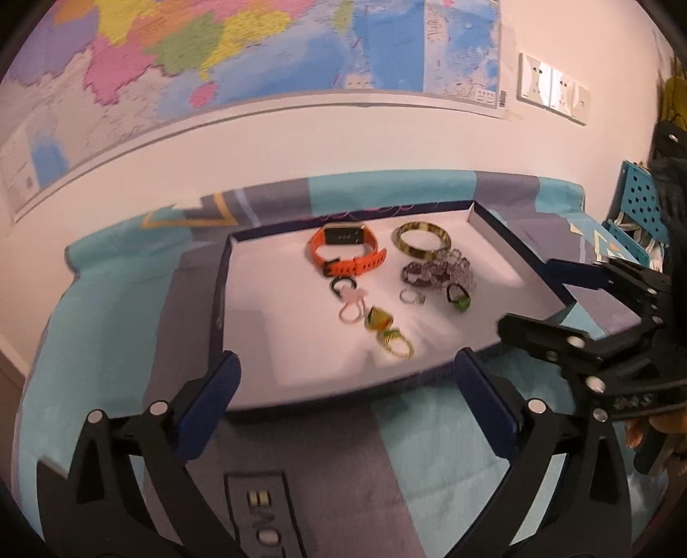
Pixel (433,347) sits 186 mm from the camera.
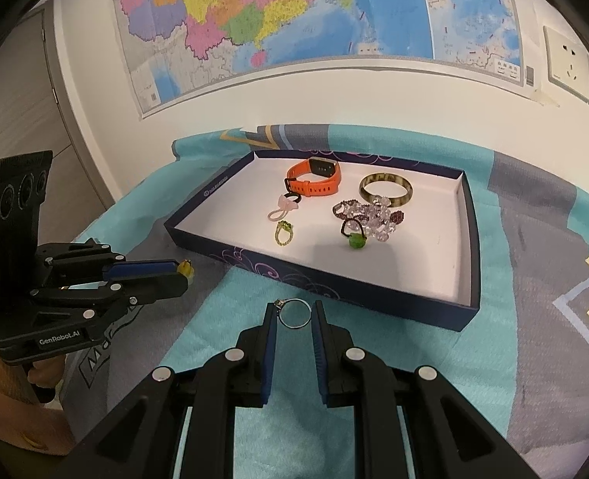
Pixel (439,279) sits 161 mm from the camera.
